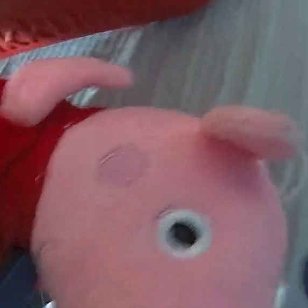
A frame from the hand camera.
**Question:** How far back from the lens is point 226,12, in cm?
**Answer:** Approximately 19cm

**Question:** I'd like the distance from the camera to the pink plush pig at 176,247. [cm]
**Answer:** Approximately 9cm

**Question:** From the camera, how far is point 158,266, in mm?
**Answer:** Approximately 84mm

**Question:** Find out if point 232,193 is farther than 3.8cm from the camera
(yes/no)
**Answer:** Yes

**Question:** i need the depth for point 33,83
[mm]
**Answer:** Approximately 111mm

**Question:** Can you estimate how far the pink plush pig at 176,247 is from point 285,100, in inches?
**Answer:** Approximately 4in

